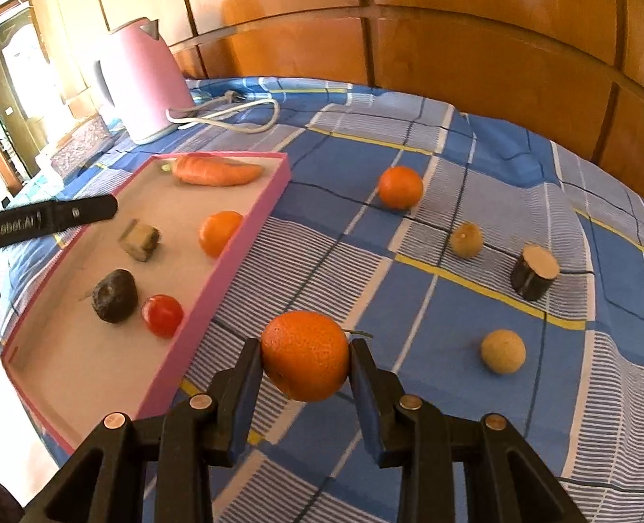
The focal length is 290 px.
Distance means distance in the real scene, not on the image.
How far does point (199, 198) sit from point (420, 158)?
9.51 inches

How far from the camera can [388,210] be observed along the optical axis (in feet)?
0.823

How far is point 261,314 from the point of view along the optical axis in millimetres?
189

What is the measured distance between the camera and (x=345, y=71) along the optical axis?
16.40 inches

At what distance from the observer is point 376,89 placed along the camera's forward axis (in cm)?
41.3

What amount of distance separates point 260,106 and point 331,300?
40.2cm

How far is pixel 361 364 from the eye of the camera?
101 mm

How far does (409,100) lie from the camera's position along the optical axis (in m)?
0.367

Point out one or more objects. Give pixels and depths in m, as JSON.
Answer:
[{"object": "bed", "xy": [454, 316], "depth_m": 0.178}, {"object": "pink tray", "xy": [240, 249], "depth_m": 0.210}]

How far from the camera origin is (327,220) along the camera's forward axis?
247 mm

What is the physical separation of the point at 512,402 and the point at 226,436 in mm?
159

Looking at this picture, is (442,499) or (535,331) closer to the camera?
(442,499)

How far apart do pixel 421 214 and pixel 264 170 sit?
0.525ft

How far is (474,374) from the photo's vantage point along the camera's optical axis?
0.489 feet

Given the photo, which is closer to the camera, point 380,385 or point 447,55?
point 380,385

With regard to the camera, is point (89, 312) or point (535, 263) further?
point (89, 312)

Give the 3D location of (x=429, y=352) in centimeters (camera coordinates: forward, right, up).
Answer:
(16.3, 6.5, -5.4)

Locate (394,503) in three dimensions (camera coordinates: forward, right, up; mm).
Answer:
(106, 39, -120)
